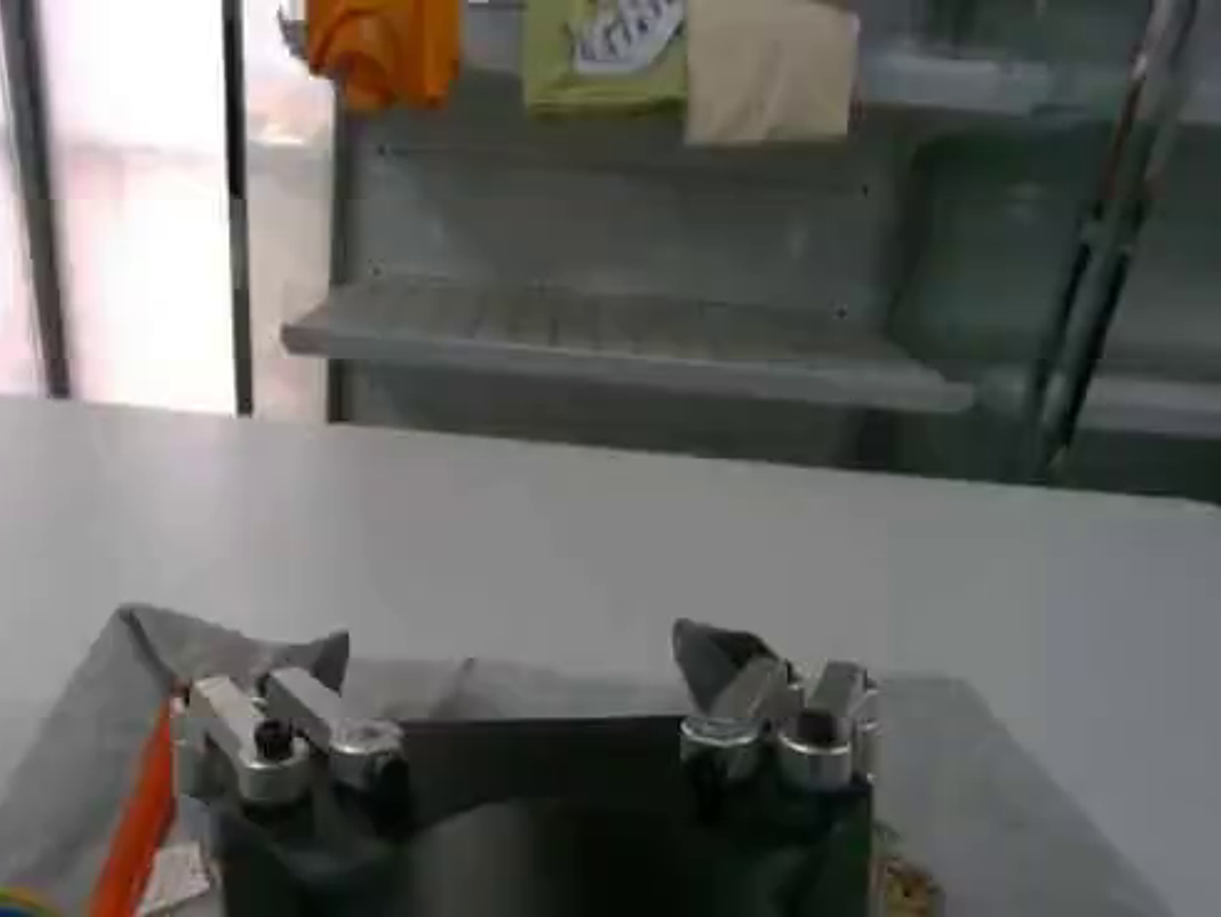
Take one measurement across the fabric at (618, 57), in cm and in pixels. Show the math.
True size ≈ 18.3 cm
Endpoints: (524, 57), (684, 57)
Size in pixels = 684 − 524 = 160 px
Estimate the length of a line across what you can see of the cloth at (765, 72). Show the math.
True size ≈ 18.9 cm
Endpoints: (688, 72), (853, 72)
Size in pixels = 853 − 688 = 165 px
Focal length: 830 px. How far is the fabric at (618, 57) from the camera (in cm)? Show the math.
Distance from the camera = focal length × true size / size in pixels = 830 × 18.3 / 160 = 94.9 cm
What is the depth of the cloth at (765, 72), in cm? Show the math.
Distance from the camera = focal length × true size / size in pixels = 830 × 18.9 / 165 = 95.1 cm
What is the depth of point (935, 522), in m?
0.487
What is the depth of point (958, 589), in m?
0.410
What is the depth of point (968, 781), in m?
0.278
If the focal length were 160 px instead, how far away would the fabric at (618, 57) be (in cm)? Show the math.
Distance from the camera = focal length × true size / size in pixels = 160 × 18.3 / 160 = 18.3 cm
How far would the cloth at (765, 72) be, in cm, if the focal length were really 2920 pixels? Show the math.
Distance from the camera = focal length × true size / size in pixels = 2920 × 18.9 / 165 = 334.5 cm
